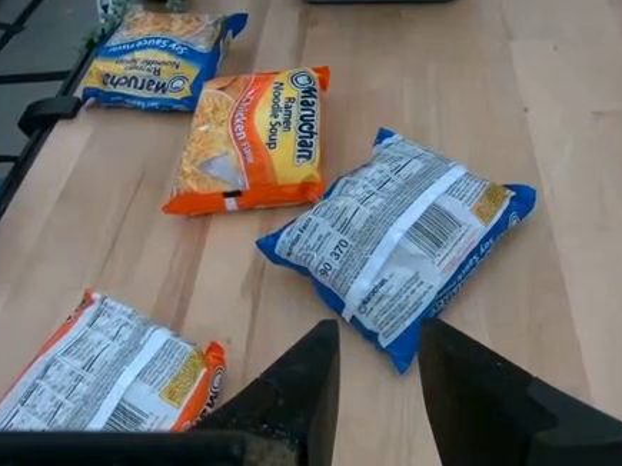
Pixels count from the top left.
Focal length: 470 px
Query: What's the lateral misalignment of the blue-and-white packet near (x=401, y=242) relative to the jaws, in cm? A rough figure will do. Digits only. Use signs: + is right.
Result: 3
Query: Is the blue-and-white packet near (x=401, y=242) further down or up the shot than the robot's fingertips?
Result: up
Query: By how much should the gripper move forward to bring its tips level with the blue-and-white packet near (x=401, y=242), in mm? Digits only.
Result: 142
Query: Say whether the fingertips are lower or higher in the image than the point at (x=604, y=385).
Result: higher
